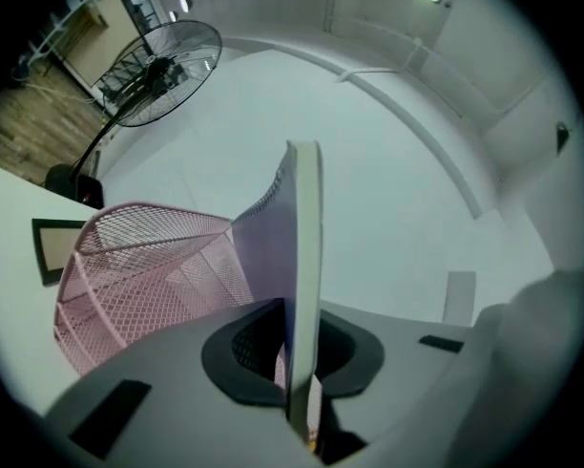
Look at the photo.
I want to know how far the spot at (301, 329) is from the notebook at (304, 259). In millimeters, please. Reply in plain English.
Somewhere around 36 millimetres.
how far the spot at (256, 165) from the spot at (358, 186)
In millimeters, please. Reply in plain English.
Close to 400 millimetres.
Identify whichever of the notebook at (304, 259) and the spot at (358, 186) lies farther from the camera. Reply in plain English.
The spot at (358, 186) is the more distant one.
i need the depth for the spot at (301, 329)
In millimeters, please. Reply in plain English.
Maybe 64 millimetres.
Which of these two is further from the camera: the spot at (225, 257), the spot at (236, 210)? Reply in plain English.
It's the spot at (236, 210).
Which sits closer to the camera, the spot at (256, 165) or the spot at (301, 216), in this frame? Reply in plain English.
Closer: the spot at (301, 216)
